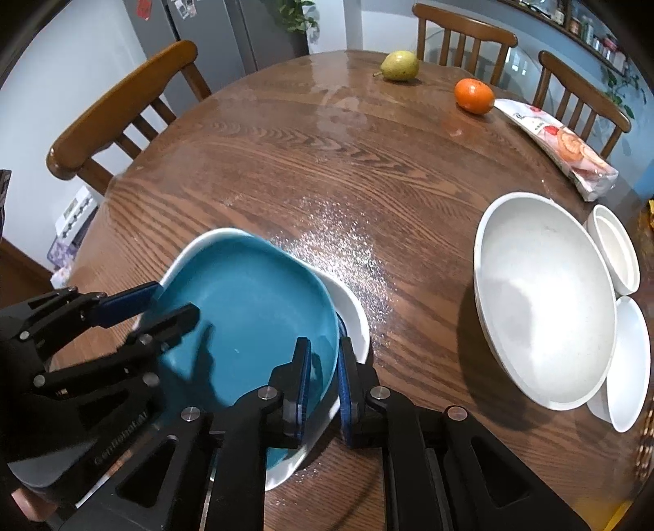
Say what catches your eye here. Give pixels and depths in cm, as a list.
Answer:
- blue plate [253, 310]: 15.2 cm

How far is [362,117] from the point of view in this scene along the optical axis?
262 mm

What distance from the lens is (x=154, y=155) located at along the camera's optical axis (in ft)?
0.950

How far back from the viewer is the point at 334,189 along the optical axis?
0.214 meters

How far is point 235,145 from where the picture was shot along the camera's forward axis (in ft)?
0.856

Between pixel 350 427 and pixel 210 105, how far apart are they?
1.595ft

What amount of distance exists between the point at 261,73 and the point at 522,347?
0.594 meters

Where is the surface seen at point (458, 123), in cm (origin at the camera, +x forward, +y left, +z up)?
(25.1, -17.7, 20.6)

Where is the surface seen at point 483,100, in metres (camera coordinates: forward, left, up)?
(0.227, -0.218, 0.245)

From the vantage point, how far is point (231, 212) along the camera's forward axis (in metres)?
0.214

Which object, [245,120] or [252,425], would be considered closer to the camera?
[252,425]

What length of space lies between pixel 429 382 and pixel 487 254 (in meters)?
0.091

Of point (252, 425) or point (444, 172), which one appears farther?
point (444, 172)

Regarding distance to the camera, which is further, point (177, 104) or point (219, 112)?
point (177, 104)

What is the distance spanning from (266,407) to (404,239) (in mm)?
158

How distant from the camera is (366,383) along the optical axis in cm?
8.7

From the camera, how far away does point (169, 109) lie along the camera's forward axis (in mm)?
395

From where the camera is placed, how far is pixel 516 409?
12.5cm
